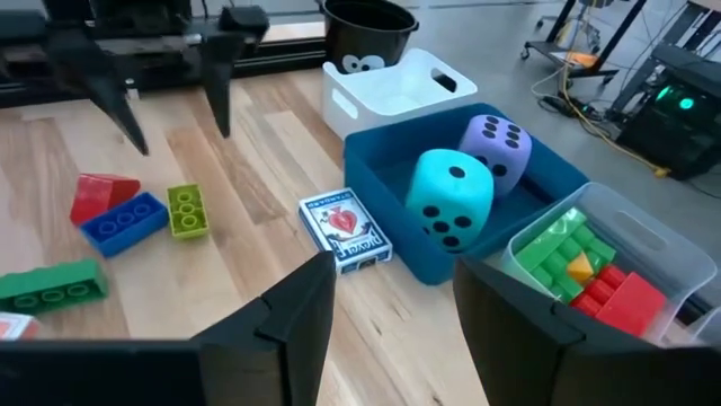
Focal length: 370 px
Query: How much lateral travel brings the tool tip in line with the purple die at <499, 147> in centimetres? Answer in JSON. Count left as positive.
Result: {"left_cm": -14.8}
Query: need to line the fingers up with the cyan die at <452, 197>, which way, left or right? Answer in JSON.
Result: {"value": "right"}
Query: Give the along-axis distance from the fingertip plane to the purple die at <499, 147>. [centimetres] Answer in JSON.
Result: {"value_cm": 32.4}
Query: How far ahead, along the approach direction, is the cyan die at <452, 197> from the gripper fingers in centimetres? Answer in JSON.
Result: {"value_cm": 23.3}
